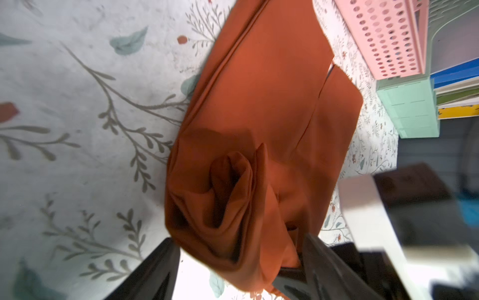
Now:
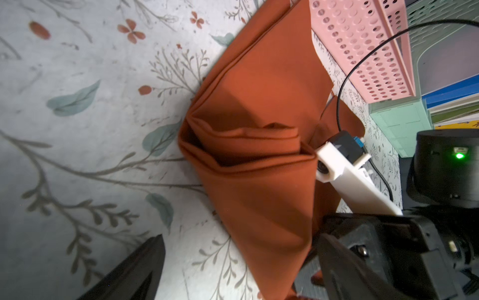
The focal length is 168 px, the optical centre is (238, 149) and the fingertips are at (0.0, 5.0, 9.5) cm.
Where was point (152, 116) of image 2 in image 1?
[188, 65]
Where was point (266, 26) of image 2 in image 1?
out of view
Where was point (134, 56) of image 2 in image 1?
[173, 6]
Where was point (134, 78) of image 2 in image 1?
[173, 27]
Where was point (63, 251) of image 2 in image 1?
[128, 163]
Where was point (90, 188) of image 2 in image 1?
[144, 119]
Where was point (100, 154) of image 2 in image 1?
[150, 92]
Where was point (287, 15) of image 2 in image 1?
out of view
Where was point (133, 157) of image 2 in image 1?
[174, 98]
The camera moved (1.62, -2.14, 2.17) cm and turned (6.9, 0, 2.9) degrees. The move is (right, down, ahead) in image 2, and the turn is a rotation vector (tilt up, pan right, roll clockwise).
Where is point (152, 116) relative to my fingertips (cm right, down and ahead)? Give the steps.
Match in image 1: (188, 65)
Lens distortion: small
Corrected for the turn = (188, 65) rotated by (-6.9, 0, -2.9) degrees = (187, 91)
Shift in x = 187 - 152 = 35 px
Pixels from centre = 187 - 238 = -51 px
Depth = (focal length × move right - pixels from centre × move ahead) / shift = (168 × 1.62 - (-51) × 2.17) / 35 = (272.16 - (-110.67)) / 35 = 382.83 / 35 = 10.9 cm
Right of the camera = (x - centre x) × depth / focal length = (152 - 238) × 10.9 / 168 = -5.6 cm
Down from the camera = (y - centre y) × depth / focal length = (116 - 149) × 10.9 / 168 = -2.1 cm
Offset = (right, down, depth) - fingertips = (-5.6, -2.1, 10.9) - (0.0, 5.0, 9.5) = (-5.6, -7.1, 1.4) cm
Between the fingers? no
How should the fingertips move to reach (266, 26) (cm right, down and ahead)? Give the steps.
Match in image 1: out of view, so can't triangulate
Depth ≈ 18.8 cm
Right of the camera ≈ 3.1 cm
Down from the camera ≈ -12.9 cm
Offset = (right, down, depth) - fingertips = (3.1, -12.9, 18.8) - (0.0, 5.0, 9.5) = (3.1, -17.9, 9.3) cm
Between the fingers? no
